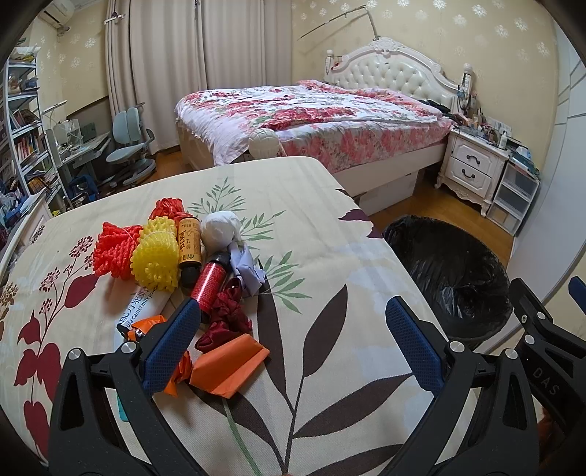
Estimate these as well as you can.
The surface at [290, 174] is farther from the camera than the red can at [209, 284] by 20.2cm.
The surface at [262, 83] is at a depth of 262.5cm.
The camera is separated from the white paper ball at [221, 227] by 21.1cm.
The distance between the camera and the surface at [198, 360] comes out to 13.1cm.
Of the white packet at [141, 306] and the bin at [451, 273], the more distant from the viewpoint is the bin.
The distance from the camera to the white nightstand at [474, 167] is 128.8cm.
